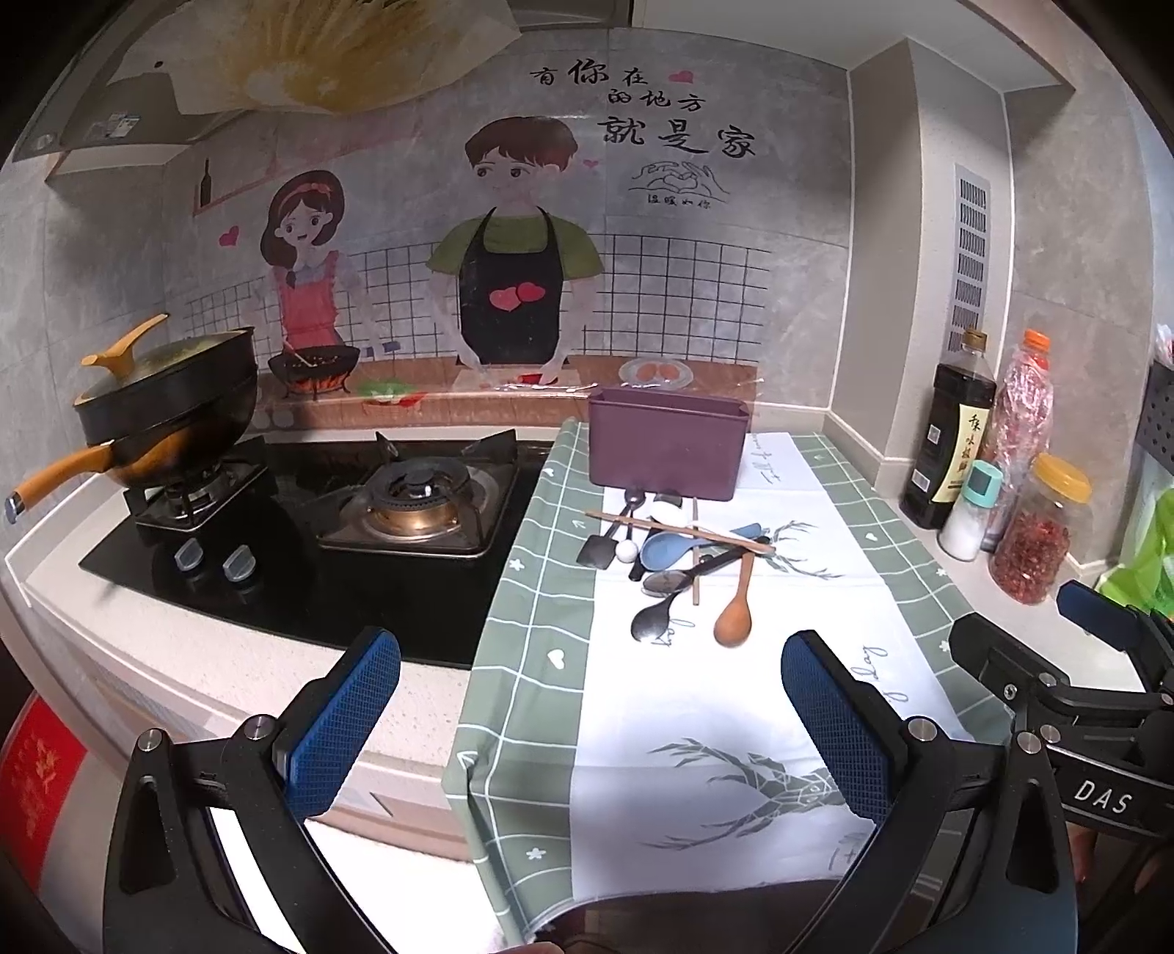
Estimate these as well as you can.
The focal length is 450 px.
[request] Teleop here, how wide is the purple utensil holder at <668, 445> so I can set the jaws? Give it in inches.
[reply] Close to 7.2 in.
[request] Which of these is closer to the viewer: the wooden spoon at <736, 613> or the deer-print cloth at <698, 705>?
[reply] The deer-print cloth, by the look of it.
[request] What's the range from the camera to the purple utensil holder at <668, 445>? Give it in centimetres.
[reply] Its depth is about 51.8 cm.
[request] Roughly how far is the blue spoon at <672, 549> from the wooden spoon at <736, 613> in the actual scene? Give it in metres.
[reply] 0.111 m
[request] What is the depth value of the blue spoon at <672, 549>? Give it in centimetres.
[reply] I'd say 44.9 cm.
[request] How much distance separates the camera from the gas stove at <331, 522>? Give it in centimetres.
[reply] 45.8 cm.
